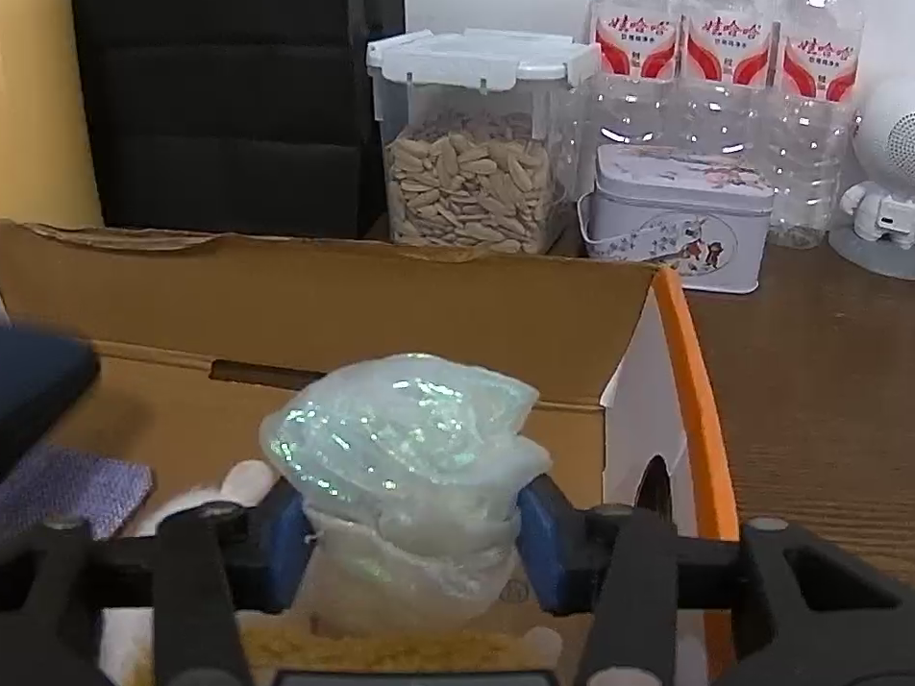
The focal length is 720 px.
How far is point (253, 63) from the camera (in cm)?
42.4
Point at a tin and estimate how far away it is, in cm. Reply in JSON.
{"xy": [677, 211], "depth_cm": 38.4}
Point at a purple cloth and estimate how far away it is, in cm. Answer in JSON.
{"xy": [71, 490], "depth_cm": 24.2}
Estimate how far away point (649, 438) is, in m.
0.217
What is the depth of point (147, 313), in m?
0.320
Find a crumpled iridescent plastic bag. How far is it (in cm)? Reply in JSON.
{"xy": [408, 442], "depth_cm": 13.0}
